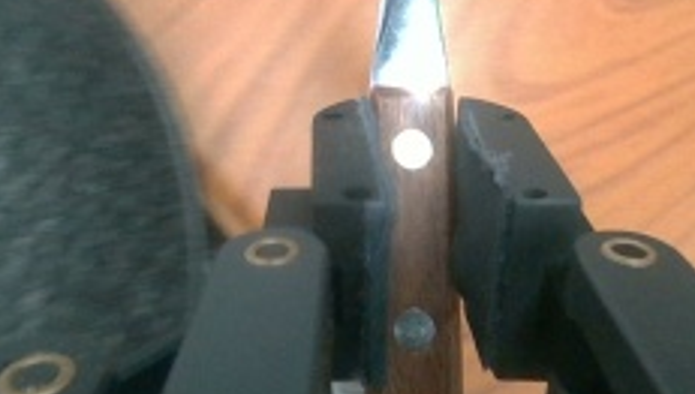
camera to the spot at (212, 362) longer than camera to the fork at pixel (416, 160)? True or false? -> false
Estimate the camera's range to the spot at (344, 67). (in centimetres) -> 17.4 cm
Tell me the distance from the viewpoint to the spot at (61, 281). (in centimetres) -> 14.5 cm
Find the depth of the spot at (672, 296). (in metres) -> 0.070 m
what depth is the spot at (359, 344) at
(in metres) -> 0.090 m
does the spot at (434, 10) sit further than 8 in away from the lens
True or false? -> false
